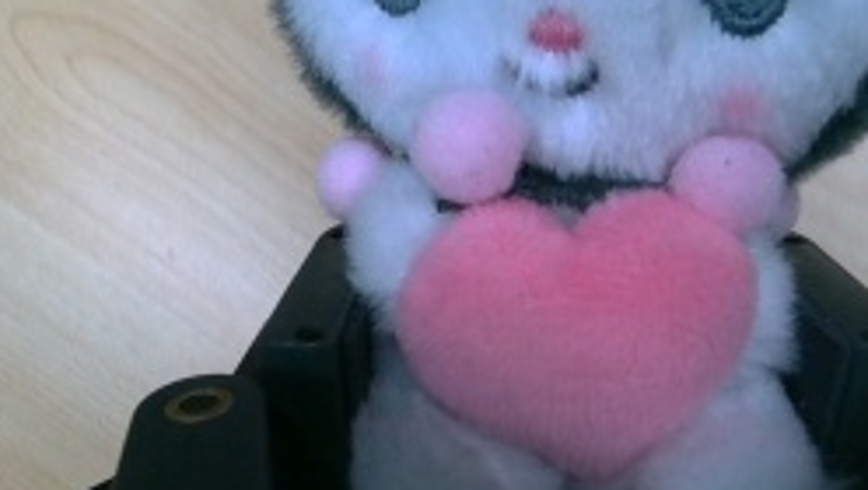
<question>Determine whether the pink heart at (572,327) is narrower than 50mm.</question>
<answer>yep</answer>
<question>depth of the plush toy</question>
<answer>approx. 66mm</answer>
